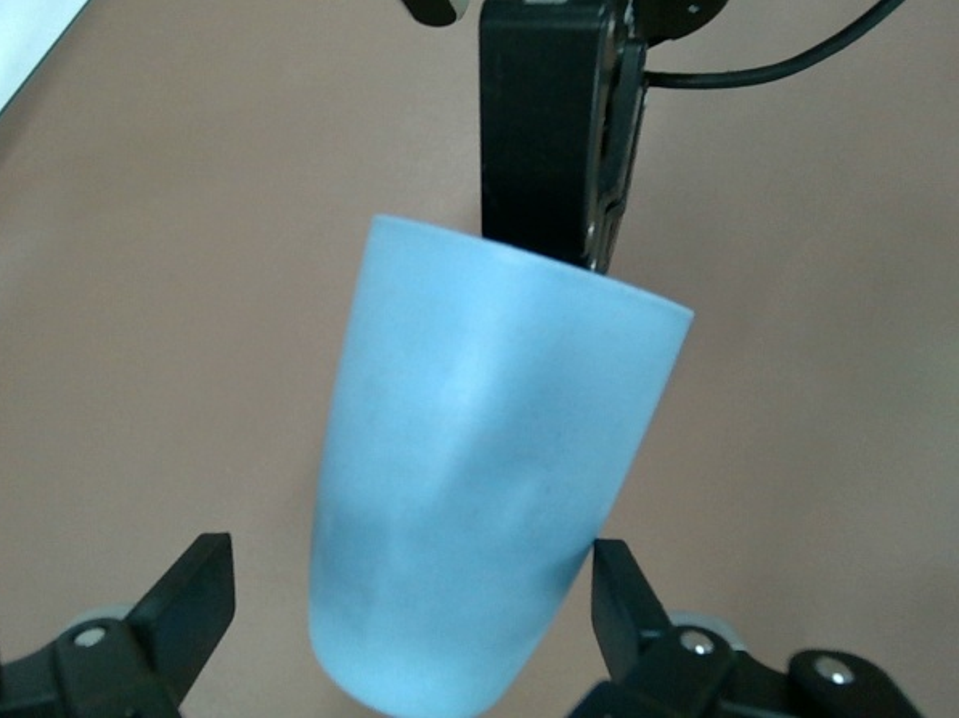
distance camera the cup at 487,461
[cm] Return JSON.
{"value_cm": 12.5}

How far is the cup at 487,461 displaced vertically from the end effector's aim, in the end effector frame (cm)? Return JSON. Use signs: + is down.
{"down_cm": -4.1}

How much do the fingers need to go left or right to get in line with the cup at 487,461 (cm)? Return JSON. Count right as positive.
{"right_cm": 1.8}

